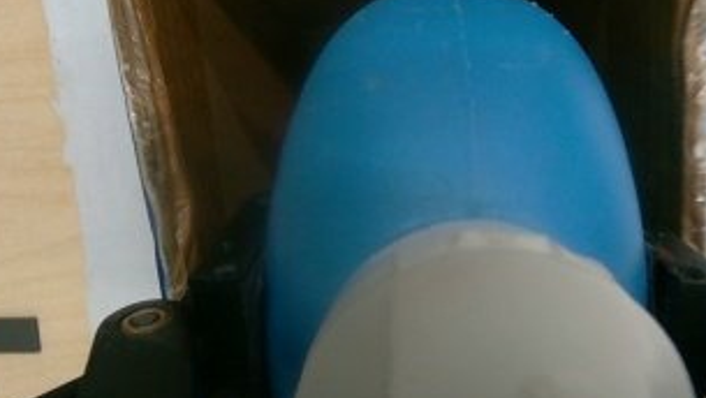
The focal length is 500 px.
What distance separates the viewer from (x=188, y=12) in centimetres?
10.9

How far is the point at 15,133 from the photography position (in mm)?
286

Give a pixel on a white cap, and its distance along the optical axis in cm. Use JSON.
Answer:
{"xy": [494, 364], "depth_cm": 5.1}

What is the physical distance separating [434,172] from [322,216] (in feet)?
0.057

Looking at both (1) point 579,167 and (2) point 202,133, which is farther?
(2) point 202,133

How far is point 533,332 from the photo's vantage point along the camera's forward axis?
0.052 meters

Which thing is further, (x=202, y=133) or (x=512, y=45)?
(x=202, y=133)

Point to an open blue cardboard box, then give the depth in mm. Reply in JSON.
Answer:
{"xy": [184, 121], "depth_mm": 100}

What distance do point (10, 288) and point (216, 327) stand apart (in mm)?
289

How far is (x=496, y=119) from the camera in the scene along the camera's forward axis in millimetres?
72

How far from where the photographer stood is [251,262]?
0.078 m

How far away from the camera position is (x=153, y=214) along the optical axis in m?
0.094

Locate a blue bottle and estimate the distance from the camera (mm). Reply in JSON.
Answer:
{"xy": [459, 130], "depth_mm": 71}

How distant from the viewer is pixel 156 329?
6.9 cm

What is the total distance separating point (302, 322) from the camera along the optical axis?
73 millimetres

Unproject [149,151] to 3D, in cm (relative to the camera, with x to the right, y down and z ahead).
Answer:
(-3.6, -0.8, 9.1)

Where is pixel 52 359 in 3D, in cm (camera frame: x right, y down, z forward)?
(-17.4, 9.3, 30.3)

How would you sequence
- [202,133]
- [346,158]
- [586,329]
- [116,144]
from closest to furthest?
[586,329] → [346,158] → [202,133] → [116,144]

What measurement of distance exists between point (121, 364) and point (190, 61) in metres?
0.066

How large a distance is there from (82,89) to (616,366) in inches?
11.31
